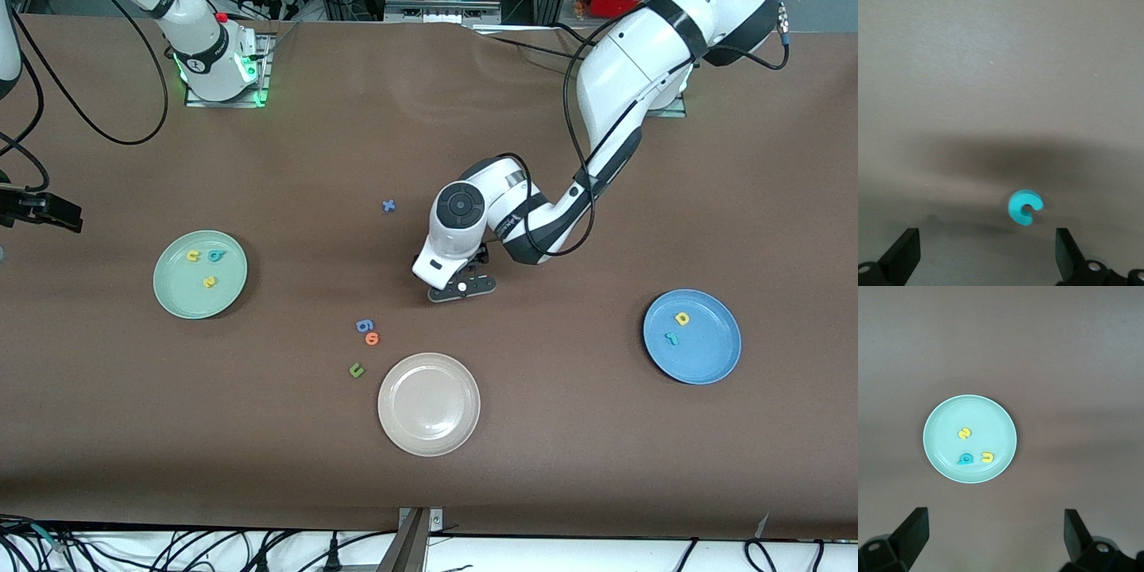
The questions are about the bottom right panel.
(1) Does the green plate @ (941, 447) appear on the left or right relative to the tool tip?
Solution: Left.
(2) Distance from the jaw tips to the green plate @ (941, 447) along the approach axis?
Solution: 351 millimeters.
